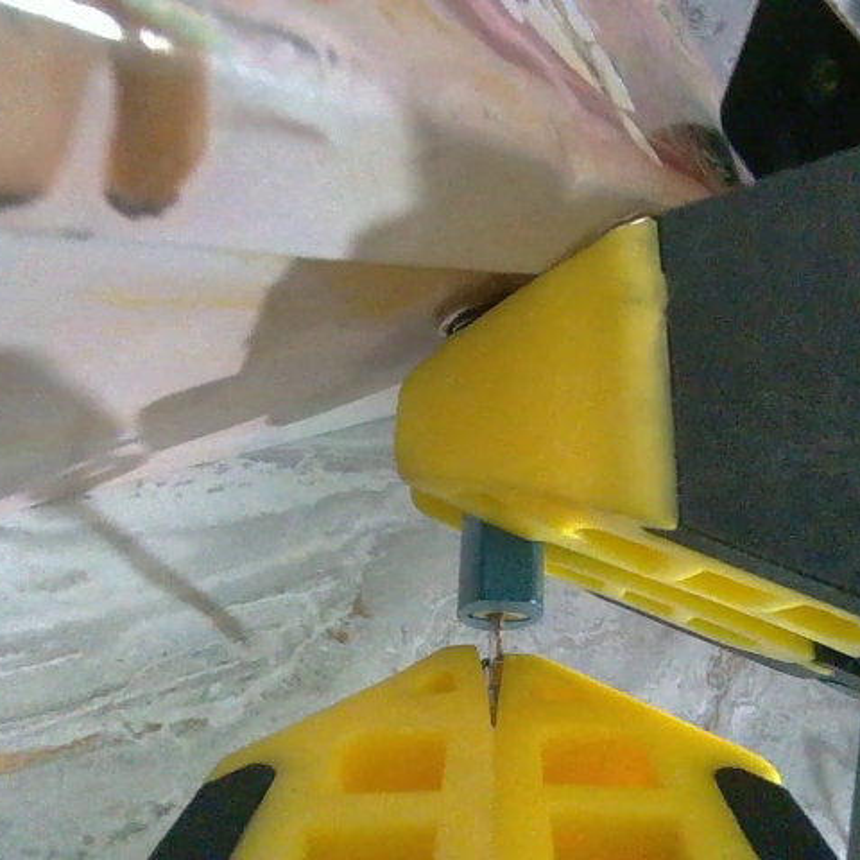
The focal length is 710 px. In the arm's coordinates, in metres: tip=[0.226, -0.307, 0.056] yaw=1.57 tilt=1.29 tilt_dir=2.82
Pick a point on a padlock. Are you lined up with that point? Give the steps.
Padlock: at (498, 576)
Going straight down, the gripper lands at: (493, 695)
Offset right in the image ≈ -0.007 m
Offset up in the image ≈ 0.012 m
Image right, in the arm's axes = (cos(yaw), sin(yaw)) = (cos(1.57), sin(1.57)) = (0.001, 1.000)
Image up, in the arm's axes = (-sin(yaw), cos(yaw)) = (-1.000, 0.001)
Move = offset right × image right + offset up × image up = -0.007 × (0.001, 1.000) + 0.012 × (-1.000, 0.001) = (-0.012, -0.007) m
Goal = tip + move = (0.226, -0.307) + (-0.012, -0.007) = (0.214, -0.314) m
Distance to move = √((-0.012)² + (-0.007)²) = 0.014 m
Lined up (within 0.02 m)? 0.014 < 0.02, so yes
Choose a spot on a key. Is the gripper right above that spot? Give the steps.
Key: at (490, 688)
Going straight down, the gripper lands at: (493, 695)
Offset right in the image ≈ -0.011 m
Offset up in the image ≈ -0.004 m
Image right, in the arm's axes = (cos(yaw), sin(yaw)) = (cos(1.57), sin(1.57)) = (0.001, 1.000)
Image up, in the arm's axes = (-sin(yaw), cos(yaw)) = (-1.000, 0.001)
Move = offset right × image right + offset up × image up = -0.011 × (0.001, 1.000) + (-0.004) × (-1.000, 0.001) = (0.004, -0.011) m
Goal = tip + move = (0.226, -0.307) + (0.004, -0.011) = (0.230, -0.318) m
Distance to move = √(0.004² + (-0.011)²) = 0.012 m
Lined up (within 0.02 m)? 0.012 < 0.02, so yes
